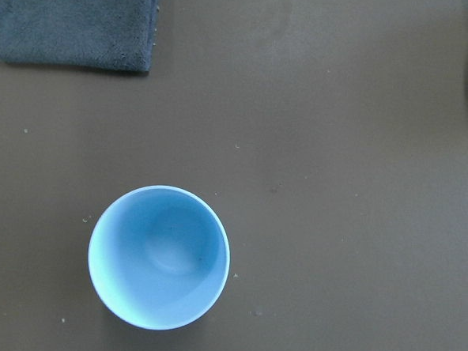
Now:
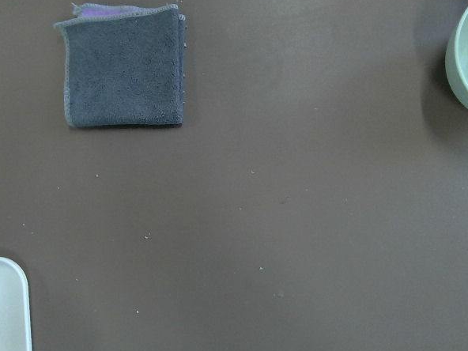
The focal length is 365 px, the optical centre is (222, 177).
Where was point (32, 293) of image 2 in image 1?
out of view
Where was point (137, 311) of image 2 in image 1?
[62, 320]
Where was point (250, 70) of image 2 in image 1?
[248, 12]
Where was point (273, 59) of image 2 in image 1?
[279, 1]
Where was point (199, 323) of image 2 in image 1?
[146, 342]
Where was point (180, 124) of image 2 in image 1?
[146, 72]
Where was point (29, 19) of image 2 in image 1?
out of view
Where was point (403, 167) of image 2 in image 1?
[433, 160]
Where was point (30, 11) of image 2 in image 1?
out of view
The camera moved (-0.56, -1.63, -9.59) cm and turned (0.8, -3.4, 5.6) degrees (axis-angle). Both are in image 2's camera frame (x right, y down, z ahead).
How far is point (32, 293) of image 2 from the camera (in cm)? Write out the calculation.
In image 1: out of view, so can't triangulate
Depth by eye ≈ 38.8 cm
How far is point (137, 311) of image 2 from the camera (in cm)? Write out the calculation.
In image 1: (62, 320)
Lens distortion: small
Corrected for the turn = (62, 320) rotated by (-0.8, 3.4, -5.6) degrees = (101, 336)
Disparity in x = 101 − 137 = -36 px
Pixels from centre = 101 − 222 = -121 px
Depth = (focal length × move right − pixels from centre × move ahead) / disparity = (365 × (-0.56) − (-121) × (-9.59)) / (-36) = (-204.4 − 1160.39) / (-36) = -1364.79 / (-36) = 37.9 cm
